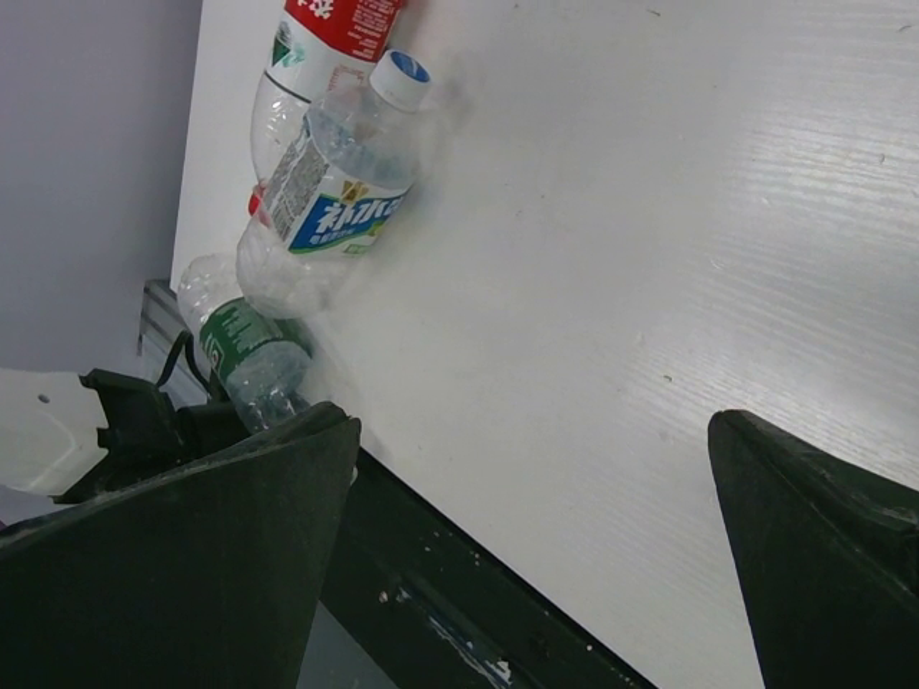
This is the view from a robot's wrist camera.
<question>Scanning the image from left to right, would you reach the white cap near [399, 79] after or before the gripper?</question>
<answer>Before.</answer>
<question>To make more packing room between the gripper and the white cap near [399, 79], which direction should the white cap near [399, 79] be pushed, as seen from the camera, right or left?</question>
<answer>Left.</answer>
